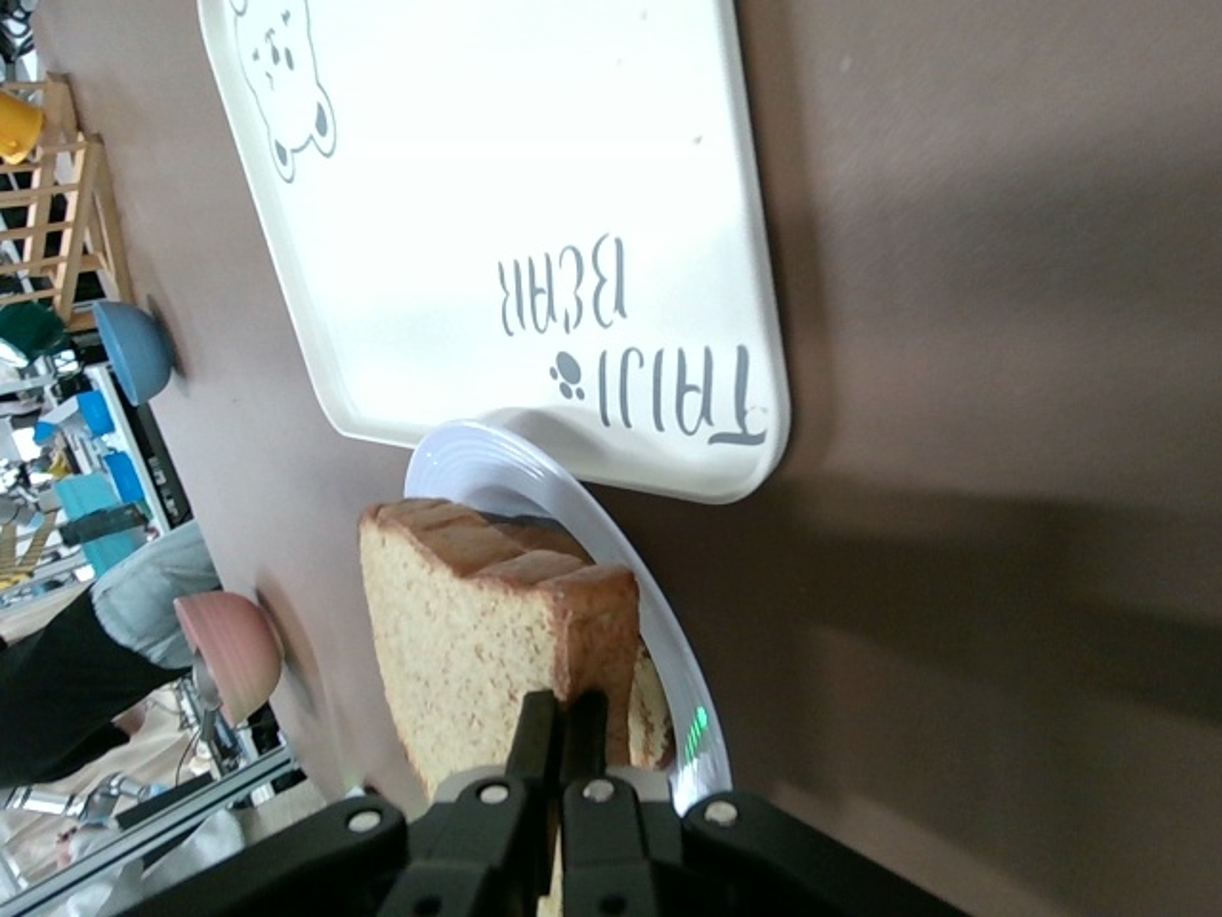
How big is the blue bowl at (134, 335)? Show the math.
Real span ≈ 11.8 cm
Opposite edges: (118, 302), (156, 392)
Span in the image = sqrt((156 - 118)^2 + (392 - 302)^2) = 98 px
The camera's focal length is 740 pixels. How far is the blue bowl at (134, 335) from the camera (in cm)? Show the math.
Distance from the camera = focal length * real span / span in the image = 740 * 11.8 / 98 = 89.1 cm
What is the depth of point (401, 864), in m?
0.107
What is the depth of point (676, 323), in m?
0.224
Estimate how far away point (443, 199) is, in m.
0.302
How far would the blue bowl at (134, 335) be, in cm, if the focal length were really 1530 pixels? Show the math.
Distance from the camera = focal length * real span / span in the image = 1530 * 11.8 / 98 = 184.2 cm
